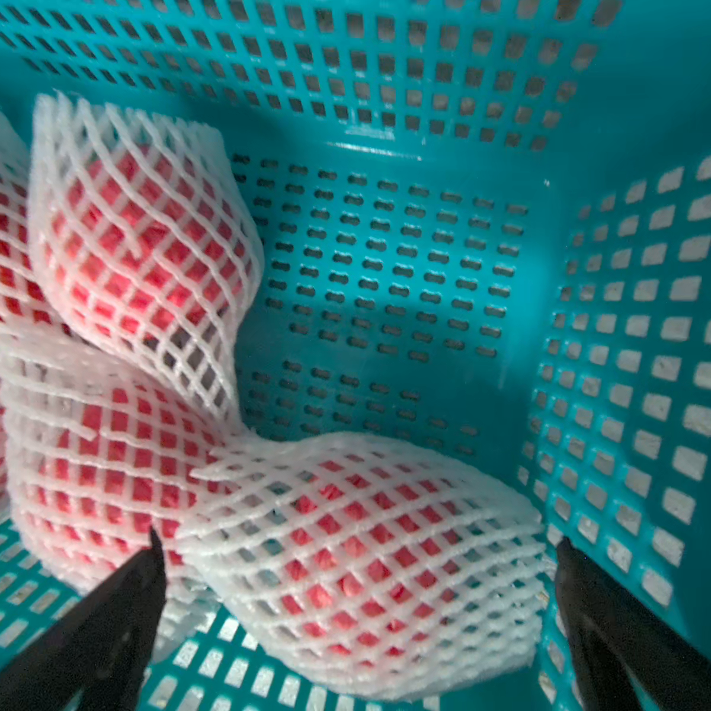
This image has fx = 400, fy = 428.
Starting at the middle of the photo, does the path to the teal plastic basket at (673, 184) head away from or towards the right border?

Towards

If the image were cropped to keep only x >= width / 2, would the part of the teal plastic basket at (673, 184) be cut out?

No

